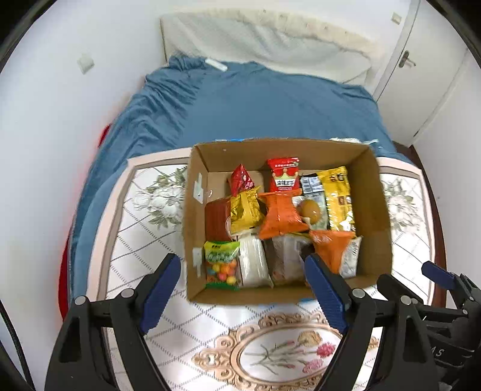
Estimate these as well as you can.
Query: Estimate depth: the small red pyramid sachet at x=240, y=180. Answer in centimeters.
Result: The small red pyramid sachet at x=240, y=180 sits about 32.2 cm away.
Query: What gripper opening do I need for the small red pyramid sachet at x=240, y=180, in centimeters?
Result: Looks like 3.9 cm.
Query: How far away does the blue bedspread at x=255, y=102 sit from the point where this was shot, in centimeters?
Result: It's roughly 79.6 cm from the lens.
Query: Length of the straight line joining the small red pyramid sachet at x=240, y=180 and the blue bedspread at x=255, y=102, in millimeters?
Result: Best guess: 645 mm.
